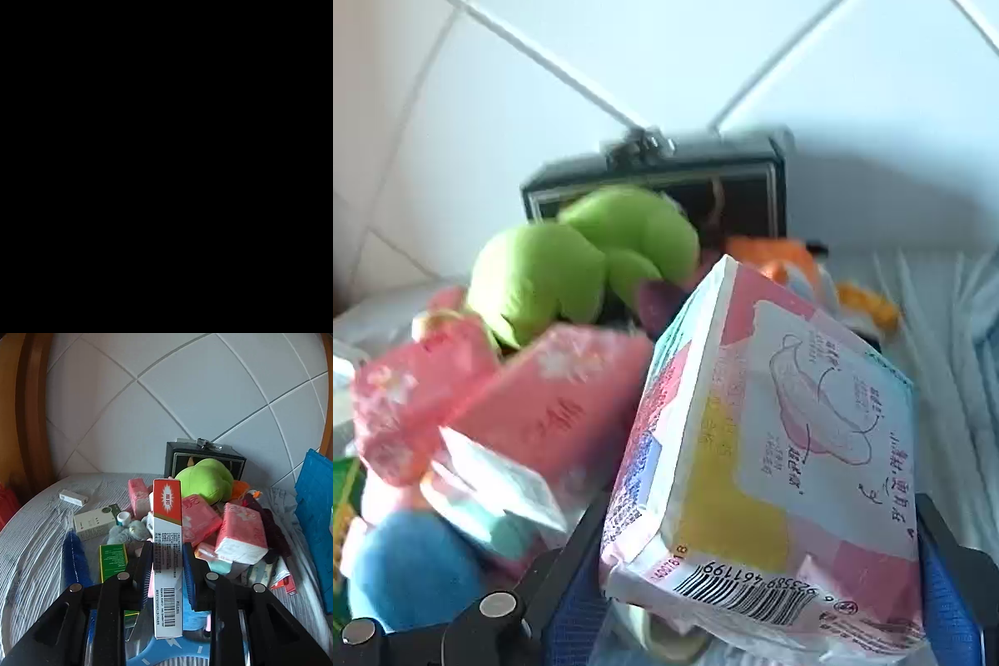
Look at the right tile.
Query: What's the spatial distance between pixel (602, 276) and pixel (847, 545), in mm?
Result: 329 mm
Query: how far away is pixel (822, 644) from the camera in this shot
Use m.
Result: 0.085 m
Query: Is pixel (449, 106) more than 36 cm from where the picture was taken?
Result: yes
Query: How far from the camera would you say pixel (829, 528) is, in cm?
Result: 8.6 cm
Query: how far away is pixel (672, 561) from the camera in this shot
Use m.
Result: 0.076 m
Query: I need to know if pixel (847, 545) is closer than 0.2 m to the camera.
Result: yes
